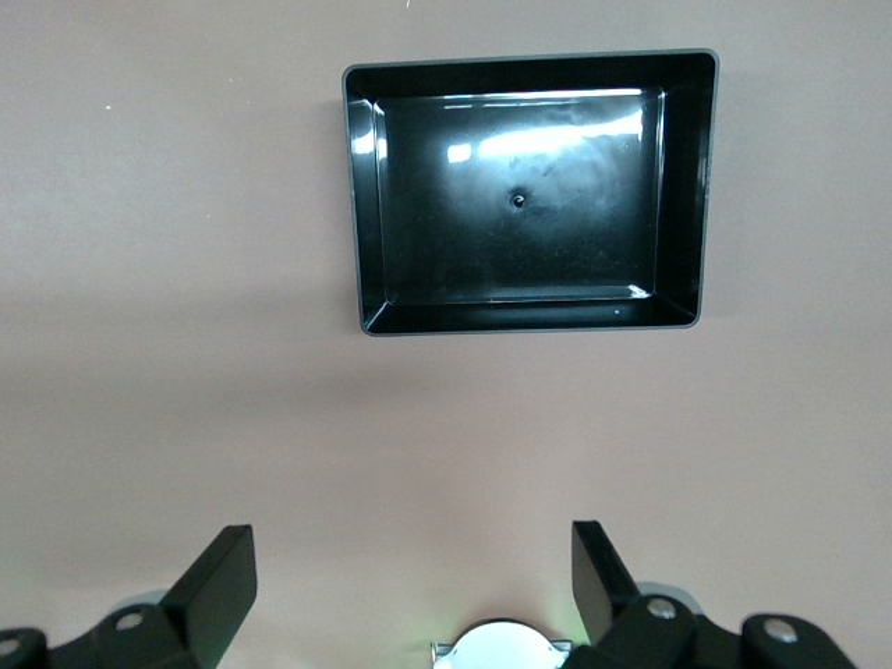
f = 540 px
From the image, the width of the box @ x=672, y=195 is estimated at 13.1 inches.
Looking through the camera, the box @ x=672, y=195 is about 21.5 inches away.
